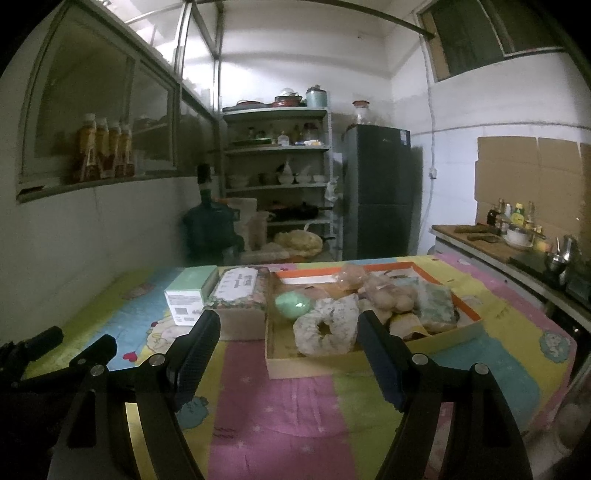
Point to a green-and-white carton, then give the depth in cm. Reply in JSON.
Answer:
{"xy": [190, 297], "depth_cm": 30.3}

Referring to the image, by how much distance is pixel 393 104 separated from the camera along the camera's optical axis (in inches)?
82.53

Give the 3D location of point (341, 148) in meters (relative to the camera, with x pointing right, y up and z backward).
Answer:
(0.542, 1.103, -2.212)

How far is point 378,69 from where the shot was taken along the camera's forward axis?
1.944 m

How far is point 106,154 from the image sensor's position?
433mm

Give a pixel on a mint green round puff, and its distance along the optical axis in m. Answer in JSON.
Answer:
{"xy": [293, 304], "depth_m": 0.312}

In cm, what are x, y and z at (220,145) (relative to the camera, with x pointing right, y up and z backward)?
(-72.6, 110.5, -210.5)

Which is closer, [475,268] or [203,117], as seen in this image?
[475,268]

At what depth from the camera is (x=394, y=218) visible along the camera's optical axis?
6.544 feet

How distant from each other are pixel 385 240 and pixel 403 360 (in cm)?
216.9

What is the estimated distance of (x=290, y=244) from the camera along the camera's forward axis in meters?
1.399

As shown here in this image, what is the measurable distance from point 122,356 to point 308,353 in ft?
0.874

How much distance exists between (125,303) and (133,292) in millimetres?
49

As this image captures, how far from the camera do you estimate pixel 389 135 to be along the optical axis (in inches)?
65.98

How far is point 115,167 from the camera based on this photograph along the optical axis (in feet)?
1.600

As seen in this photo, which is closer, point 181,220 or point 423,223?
point 181,220

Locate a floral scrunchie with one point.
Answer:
(327, 328)

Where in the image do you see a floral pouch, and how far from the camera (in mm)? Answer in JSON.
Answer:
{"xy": [436, 301], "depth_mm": 266}

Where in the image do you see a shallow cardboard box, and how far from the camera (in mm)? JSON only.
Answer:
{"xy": [347, 363], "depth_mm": 222}

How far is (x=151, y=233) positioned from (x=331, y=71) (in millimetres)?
2513

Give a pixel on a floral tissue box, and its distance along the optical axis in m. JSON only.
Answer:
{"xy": [240, 295], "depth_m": 0.297}

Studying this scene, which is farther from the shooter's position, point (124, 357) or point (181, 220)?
point (181, 220)

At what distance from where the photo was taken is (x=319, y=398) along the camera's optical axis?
0.198m
